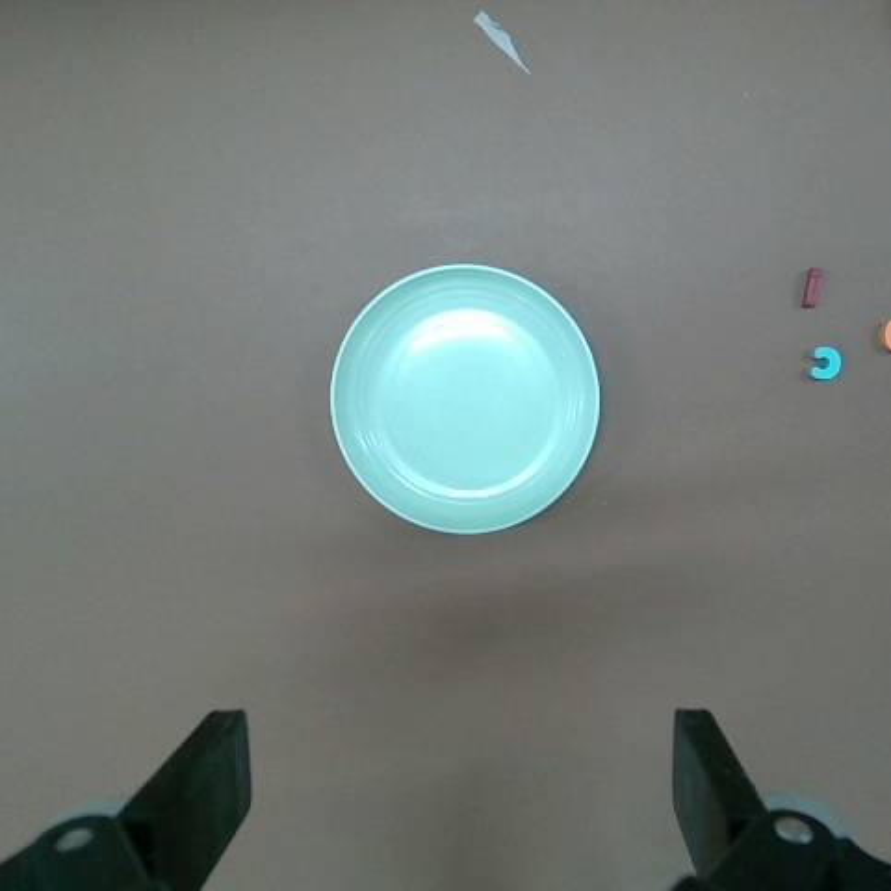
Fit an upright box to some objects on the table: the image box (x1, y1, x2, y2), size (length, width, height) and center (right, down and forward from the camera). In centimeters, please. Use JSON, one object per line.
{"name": "mint green plate", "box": [330, 265, 600, 535], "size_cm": [19.3, 19.3, 2.1], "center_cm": [1.6, -3.3, 54.3]}

